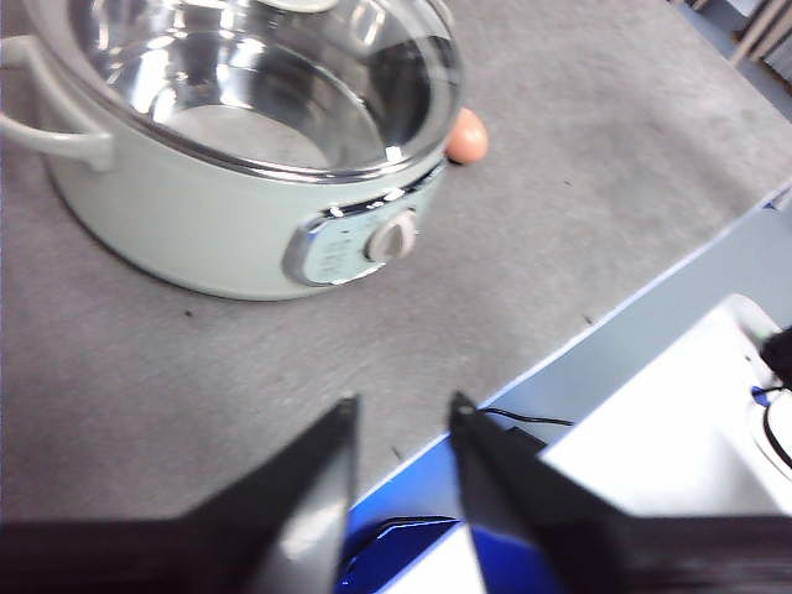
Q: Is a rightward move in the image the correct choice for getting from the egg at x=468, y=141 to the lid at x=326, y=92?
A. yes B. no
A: B
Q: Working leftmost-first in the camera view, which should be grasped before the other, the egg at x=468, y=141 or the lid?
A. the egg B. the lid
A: B
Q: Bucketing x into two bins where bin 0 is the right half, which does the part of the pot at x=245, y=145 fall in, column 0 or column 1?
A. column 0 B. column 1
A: B
